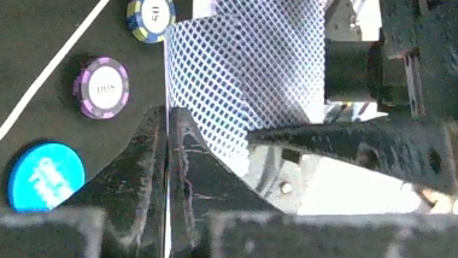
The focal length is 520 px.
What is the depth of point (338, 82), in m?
0.51
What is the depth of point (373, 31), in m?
0.64
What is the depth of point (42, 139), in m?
0.32
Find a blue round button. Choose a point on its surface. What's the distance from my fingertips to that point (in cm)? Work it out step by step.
Where the fingertips would meet: at (167, 114), depth ≈ 14.9 cm
Blue round button: at (46, 177), depth ≈ 31.1 cm
Ahead = object depth - fingertip depth = 31.1 - 14.9 = 16.2 cm
Right of the fingertips ≈ -7.5 cm
Down from the fingertips ≈ 5.7 cm
Straight-line distance = sqrt(ahead^2 + right^2 + down^2) = sqrt(16.2^2 + (-7.5)^2 + 5.7^2) = 18.7 cm
